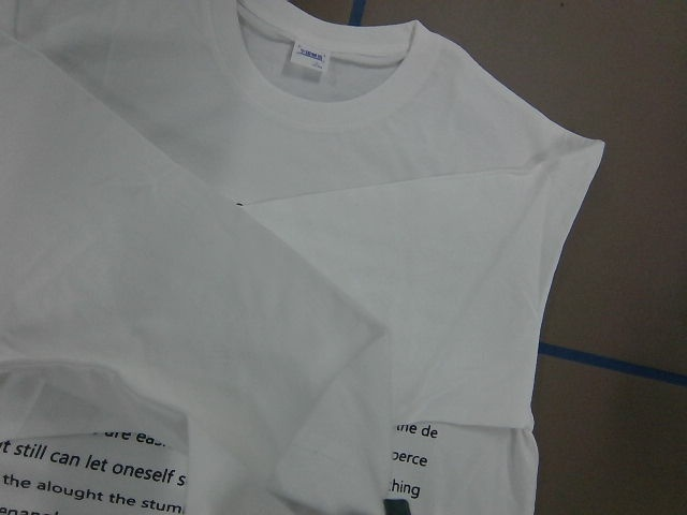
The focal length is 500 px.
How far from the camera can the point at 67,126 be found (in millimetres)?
355

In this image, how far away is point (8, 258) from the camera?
12.45 inches

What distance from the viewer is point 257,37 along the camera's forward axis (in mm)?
406

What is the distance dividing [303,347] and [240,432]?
0.197 ft

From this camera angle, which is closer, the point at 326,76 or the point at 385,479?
the point at 385,479

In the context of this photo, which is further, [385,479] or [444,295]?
[444,295]

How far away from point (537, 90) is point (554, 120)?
3.2cm

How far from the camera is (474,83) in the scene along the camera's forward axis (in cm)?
44.2

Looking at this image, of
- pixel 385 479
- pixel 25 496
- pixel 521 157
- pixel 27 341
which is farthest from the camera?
pixel 521 157

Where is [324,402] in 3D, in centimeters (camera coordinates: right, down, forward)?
(-1.0, 7.2, 25.1)

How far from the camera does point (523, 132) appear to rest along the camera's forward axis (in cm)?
44.7

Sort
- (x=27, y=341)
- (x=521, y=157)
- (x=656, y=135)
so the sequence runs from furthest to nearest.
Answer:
(x=656, y=135), (x=521, y=157), (x=27, y=341)

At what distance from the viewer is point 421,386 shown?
39.7cm

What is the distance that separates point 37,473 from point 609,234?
19.46 inches

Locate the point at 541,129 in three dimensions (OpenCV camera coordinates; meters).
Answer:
(0.178, -0.119, 0.451)

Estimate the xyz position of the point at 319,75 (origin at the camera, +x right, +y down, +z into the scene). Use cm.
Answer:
(-2.0, -15.3, 41.3)

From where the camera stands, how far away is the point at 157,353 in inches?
11.98

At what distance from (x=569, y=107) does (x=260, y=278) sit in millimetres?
332

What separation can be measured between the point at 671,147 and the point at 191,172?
44.3cm

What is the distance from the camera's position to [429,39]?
43.7cm

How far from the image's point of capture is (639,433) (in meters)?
0.438

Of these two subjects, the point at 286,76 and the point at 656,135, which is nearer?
the point at 286,76

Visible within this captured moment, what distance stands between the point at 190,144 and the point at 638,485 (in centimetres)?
47.3
